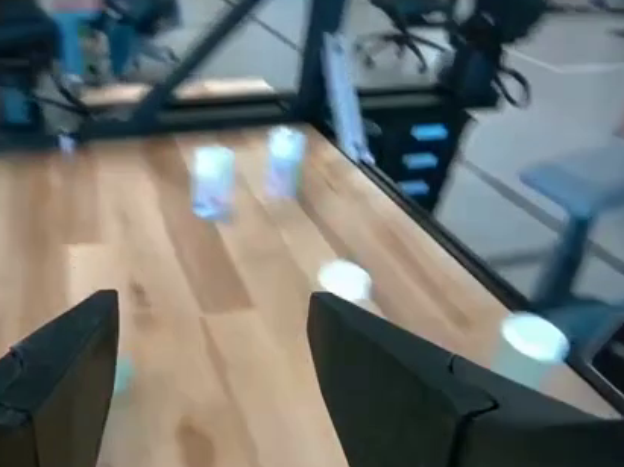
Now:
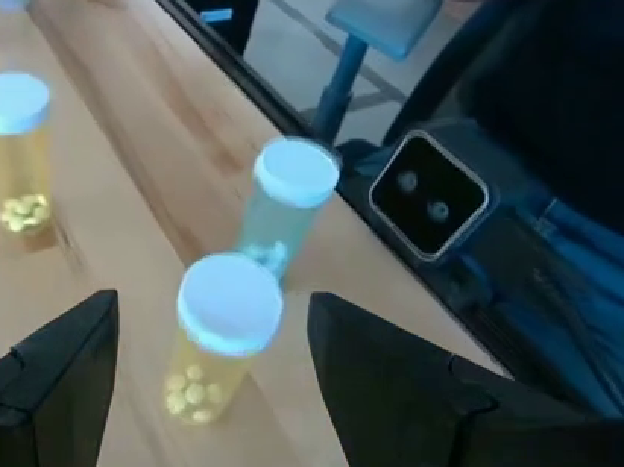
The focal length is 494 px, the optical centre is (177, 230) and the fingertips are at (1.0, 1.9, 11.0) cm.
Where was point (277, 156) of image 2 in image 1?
[516, 326]
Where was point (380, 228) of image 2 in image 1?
[599, 386]
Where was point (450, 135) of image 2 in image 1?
out of view
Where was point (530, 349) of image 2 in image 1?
out of view
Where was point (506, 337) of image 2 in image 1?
out of view
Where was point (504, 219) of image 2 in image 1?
out of view
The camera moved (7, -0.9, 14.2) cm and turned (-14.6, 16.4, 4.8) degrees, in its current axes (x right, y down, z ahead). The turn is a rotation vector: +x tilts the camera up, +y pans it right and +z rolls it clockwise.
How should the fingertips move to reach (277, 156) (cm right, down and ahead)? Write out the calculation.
Match in image 1: (516, 326)
Lens distortion: too large to triangulate
Depth by eye ≈ 16.3 cm
Right of the camera = (x - centre x) * depth / focal length = (277 - 177) * 16.3 / 494 = 3.3 cm
Down from the camera = (y - centre y) * depth / focal length = (156 - 230) * 16.3 / 494 = -2.4 cm
From the fingertips = (right, down, depth) - fingertips = (3.3, -2.4, 16.3) - (1.0, 1.9, 11.0) = (2.3, -4.3, 5.3) cm
Would the fingertips close on that exact spot? no
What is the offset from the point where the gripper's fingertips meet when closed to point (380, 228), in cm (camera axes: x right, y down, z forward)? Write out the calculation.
Match in image 1: (599, 386)
Lens distortion: small, but the point shifts too little to triangulate reliably
Depth by eye ≈ 22.9 cm
Right of the camera = (x - centre x) * depth / focal length = (380 - 177) * 22.9 / 494 = 9.4 cm
Down from the camera = (y - centre y) * depth / focal length = (228 - 230) * 22.9 / 494 = -0.1 cm
From the fingertips = (right, down, depth) - fingertips = (9.4, -0.1, 22.9) - (1.0, 1.9, 11.0) = (8.4, -2.0, 11.9) cm
Would the fingertips close on that exact spot? no
